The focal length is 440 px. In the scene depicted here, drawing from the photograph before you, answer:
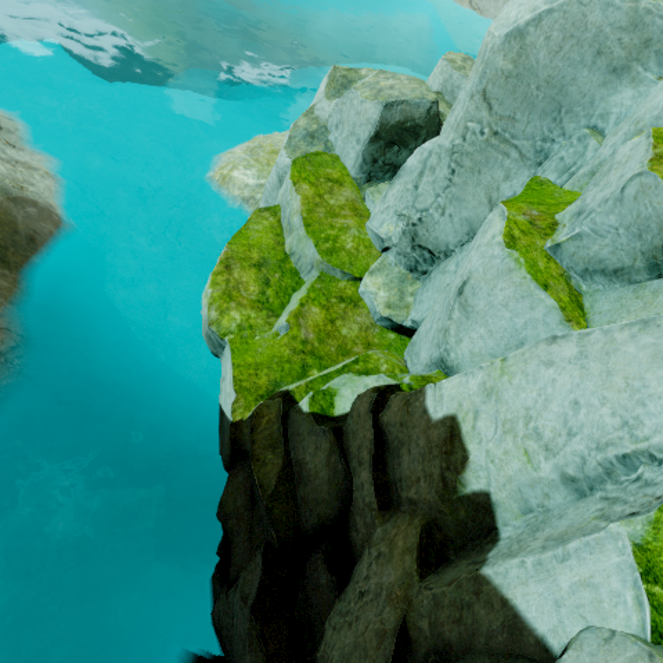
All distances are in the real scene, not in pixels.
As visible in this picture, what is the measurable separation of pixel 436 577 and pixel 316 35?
3477 centimetres

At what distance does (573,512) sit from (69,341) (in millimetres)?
9858

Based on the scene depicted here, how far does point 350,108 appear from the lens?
9.68 m

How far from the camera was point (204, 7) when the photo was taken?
1109 inches

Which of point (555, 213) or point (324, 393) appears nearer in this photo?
point (555, 213)

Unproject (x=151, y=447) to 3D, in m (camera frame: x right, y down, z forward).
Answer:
(-3.65, 2.38, 8.95)

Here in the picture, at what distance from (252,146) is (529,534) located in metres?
14.2

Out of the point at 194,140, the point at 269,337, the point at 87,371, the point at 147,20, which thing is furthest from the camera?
the point at 147,20

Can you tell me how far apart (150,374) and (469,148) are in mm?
7741

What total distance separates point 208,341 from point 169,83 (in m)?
18.9

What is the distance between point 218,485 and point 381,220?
6.15 m

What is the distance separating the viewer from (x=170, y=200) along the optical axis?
1297 centimetres

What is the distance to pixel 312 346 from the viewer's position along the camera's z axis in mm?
7382

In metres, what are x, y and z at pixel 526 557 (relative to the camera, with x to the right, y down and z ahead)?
(1.01, 1.17, 2.24)

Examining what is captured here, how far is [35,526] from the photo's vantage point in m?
7.50

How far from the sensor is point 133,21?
29.1 metres

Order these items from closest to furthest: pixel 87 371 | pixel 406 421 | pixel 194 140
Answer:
1. pixel 406 421
2. pixel 87 371
3. pixel 194 140

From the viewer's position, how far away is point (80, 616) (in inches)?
279

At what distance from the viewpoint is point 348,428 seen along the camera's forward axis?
15.9 ft

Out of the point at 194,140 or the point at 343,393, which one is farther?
the point at 194,140

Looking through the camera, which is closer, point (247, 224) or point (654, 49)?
point (654, 49)

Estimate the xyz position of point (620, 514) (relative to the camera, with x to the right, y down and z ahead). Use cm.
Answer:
(138, 88, 207)

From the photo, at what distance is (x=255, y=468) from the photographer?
19.2ft
